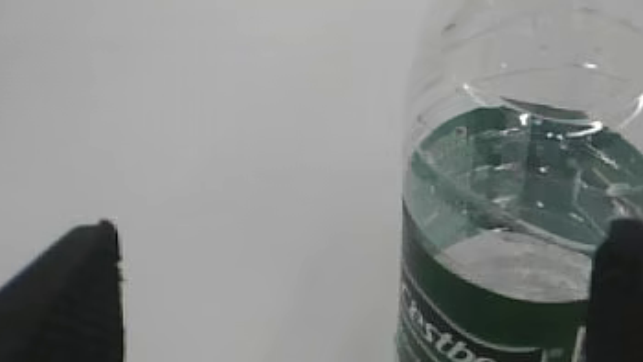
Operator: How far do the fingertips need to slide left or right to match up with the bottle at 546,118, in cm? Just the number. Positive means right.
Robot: +3.7
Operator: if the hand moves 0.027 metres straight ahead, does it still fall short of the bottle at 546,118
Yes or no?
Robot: yes
